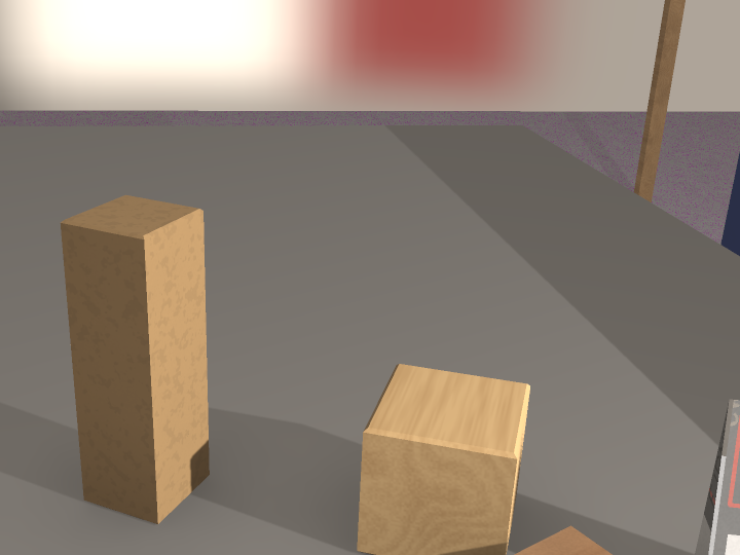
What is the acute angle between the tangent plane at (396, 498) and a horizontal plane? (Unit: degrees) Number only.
90
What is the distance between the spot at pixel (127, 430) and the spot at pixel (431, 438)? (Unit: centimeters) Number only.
9
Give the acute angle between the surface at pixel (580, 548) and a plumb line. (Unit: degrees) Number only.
90
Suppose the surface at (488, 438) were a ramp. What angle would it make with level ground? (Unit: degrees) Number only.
0
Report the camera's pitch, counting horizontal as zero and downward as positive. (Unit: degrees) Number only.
22
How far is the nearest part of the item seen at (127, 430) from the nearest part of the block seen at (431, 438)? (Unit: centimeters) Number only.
6
